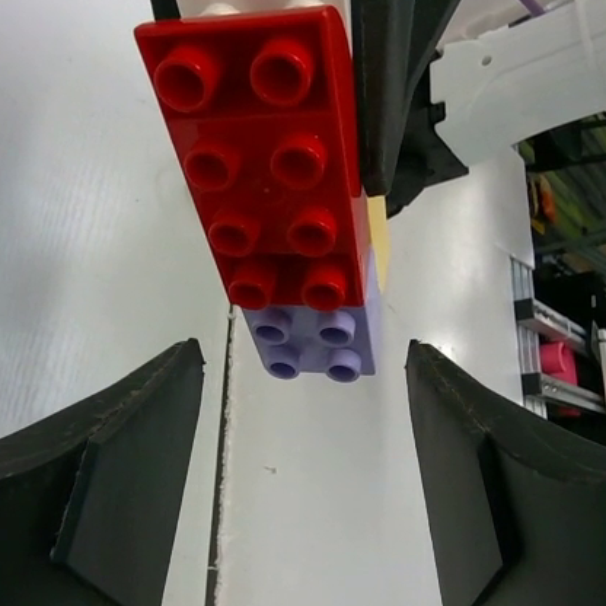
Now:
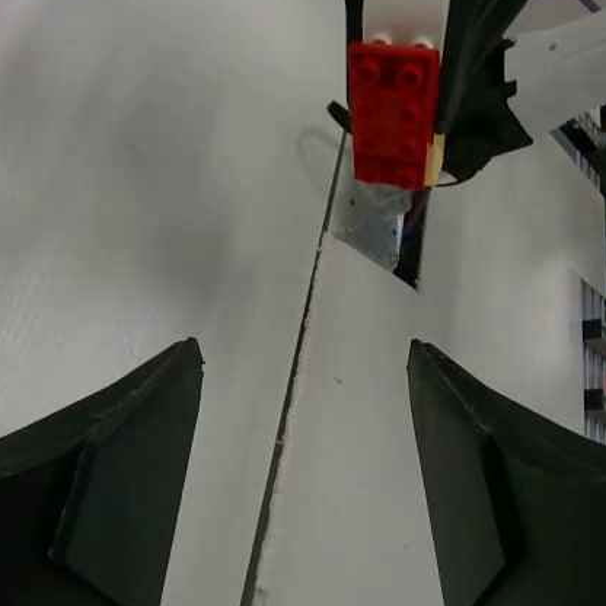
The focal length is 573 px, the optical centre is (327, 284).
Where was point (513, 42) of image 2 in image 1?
[440, 54]
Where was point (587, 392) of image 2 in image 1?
[524, 376]
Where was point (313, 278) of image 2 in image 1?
[230, 356]
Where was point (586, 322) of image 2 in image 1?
[517, 302]
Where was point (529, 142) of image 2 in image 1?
[464, 171]
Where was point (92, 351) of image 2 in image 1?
out of view
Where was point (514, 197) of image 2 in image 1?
[439, 184]
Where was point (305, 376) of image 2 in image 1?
[234, 481]
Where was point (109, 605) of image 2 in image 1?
on the gripper
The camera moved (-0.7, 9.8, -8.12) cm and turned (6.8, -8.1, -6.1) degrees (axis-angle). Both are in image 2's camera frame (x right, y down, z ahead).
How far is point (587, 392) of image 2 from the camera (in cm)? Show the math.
Same point in image 1: (524, 376)
Lens distortion: small
Without the rotation = (524, 376) rotated by (-6.8, 8.1, 6.1) degrees = (611, 483)
Disparity in y = 483 - 392 = 91 px
Pixels from centre = 483 - 284 = 199 px
Depth = (focal length · move down - pixels from centre · move ahead) / disparity = (573 · 9.8 - 199 · (-8.12)) / 91 = (5615.4 - (-1615.88)) / 91 = 7231.28 / 91 = 79.5 cm
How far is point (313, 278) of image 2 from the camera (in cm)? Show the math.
Same point in image 1: (230, 356)
Lens distortion: small
Without the rotation = (230, 356) rotated by (-6.8, 8.1, 6.1) degrees = (300, 418)
Disparity in y = 418 - 278 = 140 px
Pixels from centre = 418 - 284 = 134 px
Depth = (focal length · move down - pixels from centre · move ahead) / disparity = (573 · 9.8 - 134 · (-8.12)) / 140 = (5615.4 - (-1088.08)) / 140 = 6703.48 / 140 = 47.9 cm
